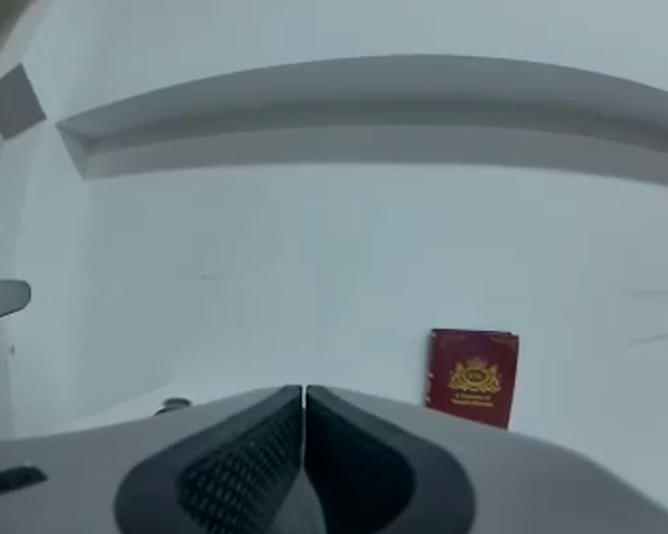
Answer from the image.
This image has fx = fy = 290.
Out of the small red booklet located at <473, 376> and pixel <328, 267>, the one further from the camera is pixel <328, 267>.
Out of pixel <215, 84> and pixel <213, 293>, the one further from the camera is pixel <213, 293>.
Out of pixel <142, 84> and pixel <59, 329>, the one further from the camera is pixel <59, 329>.
Pixel <546, 347> appears at a camera distance of 0.510 m.
The depth at pixel <432, 192> is 0.561 m.
The vector from pixel <215, 84> to the small red booklet located at <473, 376> has a length of 0.774 m.
